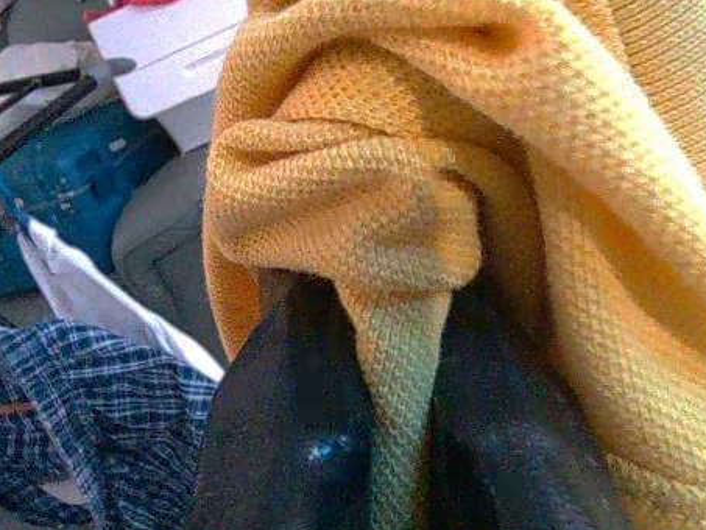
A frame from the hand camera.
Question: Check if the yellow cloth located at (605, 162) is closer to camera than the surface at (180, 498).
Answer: yes

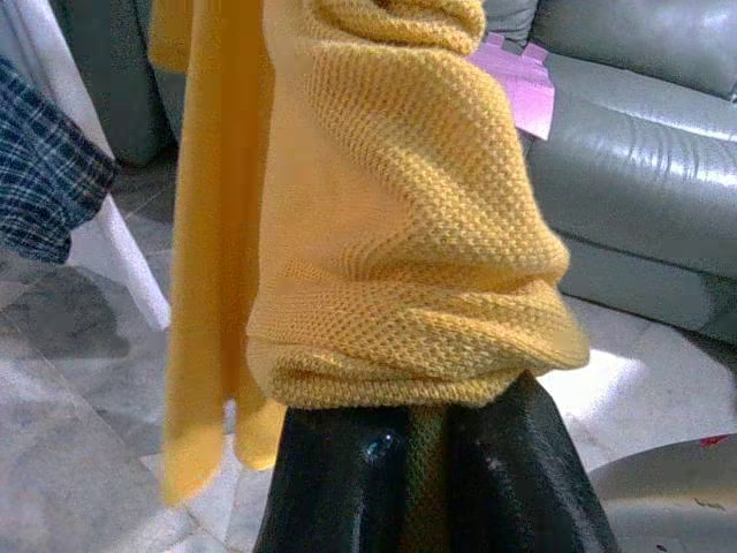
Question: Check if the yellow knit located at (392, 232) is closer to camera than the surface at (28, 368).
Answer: yes

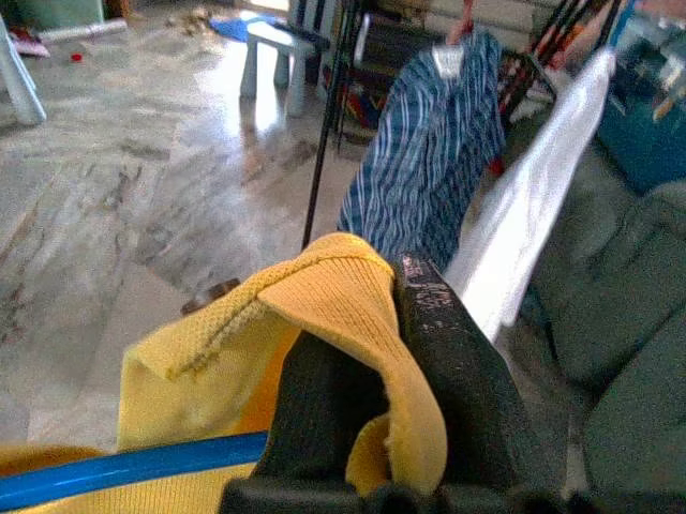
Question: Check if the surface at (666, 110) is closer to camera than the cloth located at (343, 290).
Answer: no

